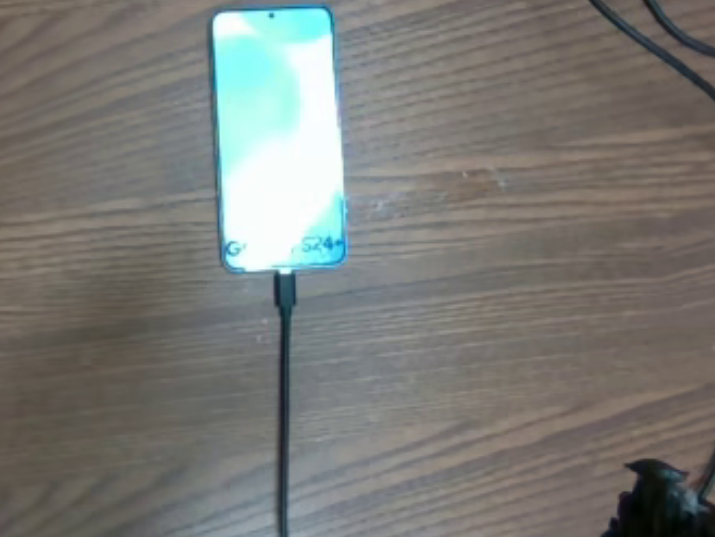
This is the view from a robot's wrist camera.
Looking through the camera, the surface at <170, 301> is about 41.8 cm away.
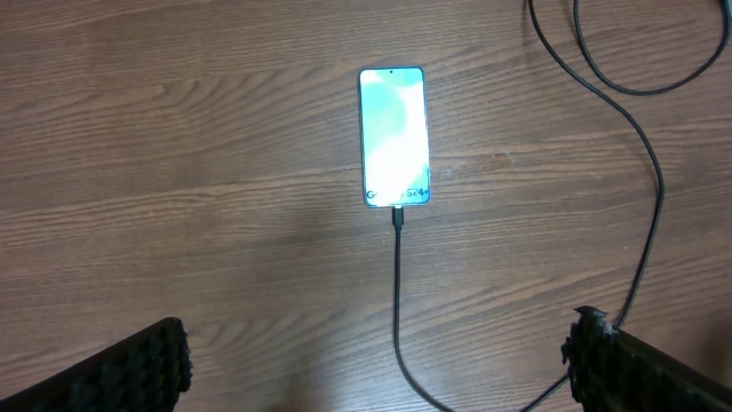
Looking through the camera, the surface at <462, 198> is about 43.5 cm away.
